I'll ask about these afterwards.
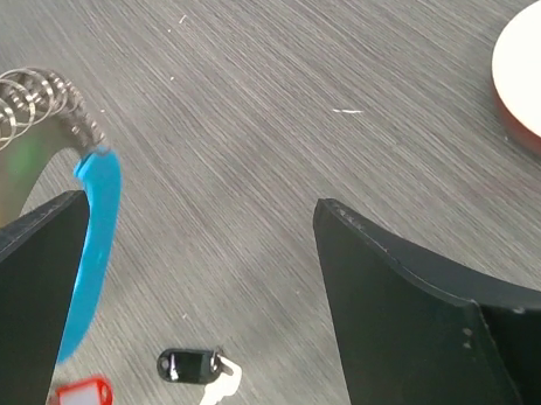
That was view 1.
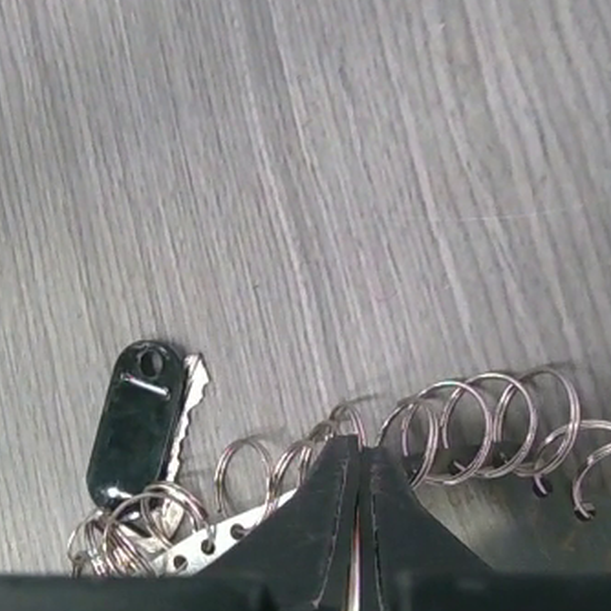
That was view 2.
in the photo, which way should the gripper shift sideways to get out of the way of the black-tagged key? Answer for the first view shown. Right
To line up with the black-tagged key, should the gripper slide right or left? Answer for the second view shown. Left
